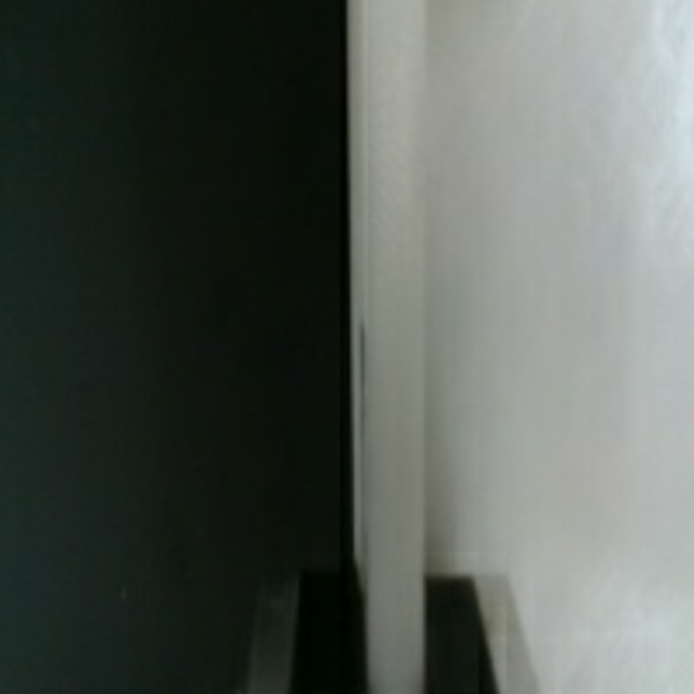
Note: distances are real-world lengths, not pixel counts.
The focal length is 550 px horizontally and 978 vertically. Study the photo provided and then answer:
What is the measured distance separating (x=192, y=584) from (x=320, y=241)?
0.203 feet

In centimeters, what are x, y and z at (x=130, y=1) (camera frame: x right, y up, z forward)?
(-5.5, 4.9, 13.7)

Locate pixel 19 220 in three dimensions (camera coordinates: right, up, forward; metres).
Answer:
(-0.085, 0.019, 0.142)

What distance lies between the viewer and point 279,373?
14.2 centimetres

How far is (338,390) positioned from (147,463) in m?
0.052

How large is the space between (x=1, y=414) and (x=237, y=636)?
71 mm

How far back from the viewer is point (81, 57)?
0.139m

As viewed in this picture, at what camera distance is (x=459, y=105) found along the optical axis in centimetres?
12.4

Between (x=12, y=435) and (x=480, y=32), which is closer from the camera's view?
(x=480, y=32)

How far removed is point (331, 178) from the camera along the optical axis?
13.8 cm

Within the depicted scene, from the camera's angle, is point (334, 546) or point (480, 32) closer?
point (480, 32)

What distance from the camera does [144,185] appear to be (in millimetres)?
140

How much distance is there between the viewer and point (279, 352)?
14.1cm

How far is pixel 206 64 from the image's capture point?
13.7 cm

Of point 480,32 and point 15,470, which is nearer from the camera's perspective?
point 480,32

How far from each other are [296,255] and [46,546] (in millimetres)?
81

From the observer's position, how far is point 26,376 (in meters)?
0.145

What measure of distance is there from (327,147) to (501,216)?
0.043 metres

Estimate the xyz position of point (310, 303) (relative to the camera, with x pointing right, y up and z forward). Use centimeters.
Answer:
(-0.9, 0.6, 14.0)

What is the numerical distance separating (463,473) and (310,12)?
0.241 ft

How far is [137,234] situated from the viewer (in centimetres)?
14.1
